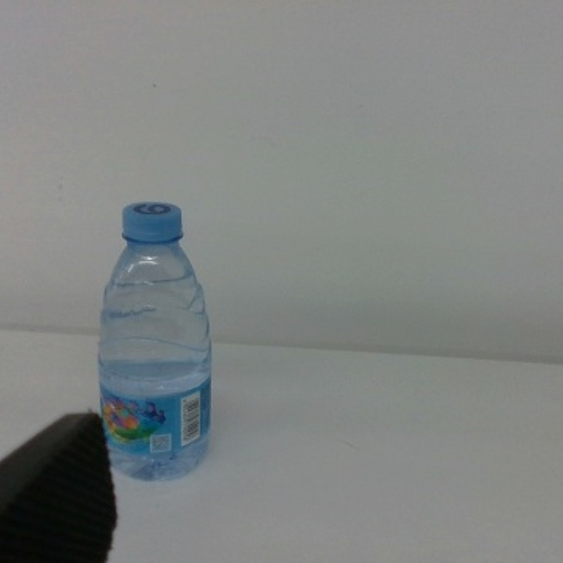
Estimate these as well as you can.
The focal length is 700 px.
[request] In 3D, how far are the fingertips from the bottle at (155, 326)?
(A) 80 cm
(B) 129 cm
(C) 50 cm
(D) 31 cm
[reply] (D)
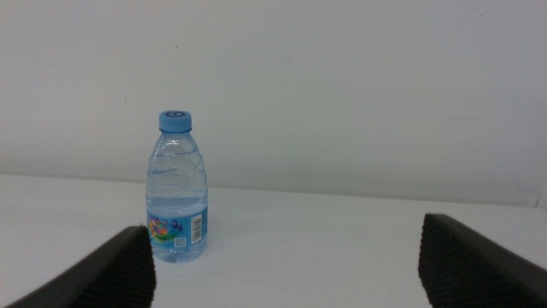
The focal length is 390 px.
[request] In 3D, how far are the fingertips from the bottle at (177, 178)?
(A) 31 cm
(B) 8 cm
(C) 16 cm
(D) 61 cm
[reply] (A)
